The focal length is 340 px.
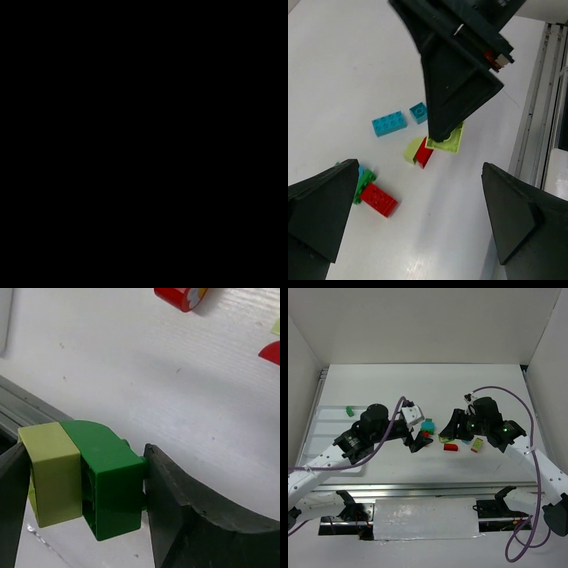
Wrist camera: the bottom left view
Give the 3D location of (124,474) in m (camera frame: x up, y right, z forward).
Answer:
(-0.017, -0.006, 0.127)

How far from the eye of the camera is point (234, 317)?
0.987 feet

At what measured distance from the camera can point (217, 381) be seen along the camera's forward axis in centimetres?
32.2

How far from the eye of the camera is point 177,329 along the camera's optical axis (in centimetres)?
33.3

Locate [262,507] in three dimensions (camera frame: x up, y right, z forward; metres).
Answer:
(-0.070, 0.108, 0.325)

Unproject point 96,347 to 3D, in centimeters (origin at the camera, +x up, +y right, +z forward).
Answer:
(9.4, -5.1, 39.2)

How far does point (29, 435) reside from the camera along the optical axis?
141 millimetres

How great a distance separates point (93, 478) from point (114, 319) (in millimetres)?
280

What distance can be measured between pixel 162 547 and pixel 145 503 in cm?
3.1

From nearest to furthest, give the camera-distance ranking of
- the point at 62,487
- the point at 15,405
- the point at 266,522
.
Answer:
the point at 266,522 < the point at 62,487 < the point at 15,405

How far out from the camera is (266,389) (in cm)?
30.1

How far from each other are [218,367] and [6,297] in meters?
0.31

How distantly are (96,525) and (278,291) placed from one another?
0.791 feet

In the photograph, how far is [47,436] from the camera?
0.14m

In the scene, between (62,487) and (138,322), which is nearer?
(62,487)

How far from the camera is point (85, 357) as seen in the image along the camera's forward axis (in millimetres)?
404

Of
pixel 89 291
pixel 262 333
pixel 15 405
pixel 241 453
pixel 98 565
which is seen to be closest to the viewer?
pixel 262 333

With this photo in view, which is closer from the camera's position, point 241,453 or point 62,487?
point 62,487

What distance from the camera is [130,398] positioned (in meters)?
0.38

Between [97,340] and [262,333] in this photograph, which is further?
[97,340]

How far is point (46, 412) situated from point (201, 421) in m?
0.23

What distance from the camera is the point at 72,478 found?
13.5cm

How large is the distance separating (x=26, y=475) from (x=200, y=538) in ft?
0.28
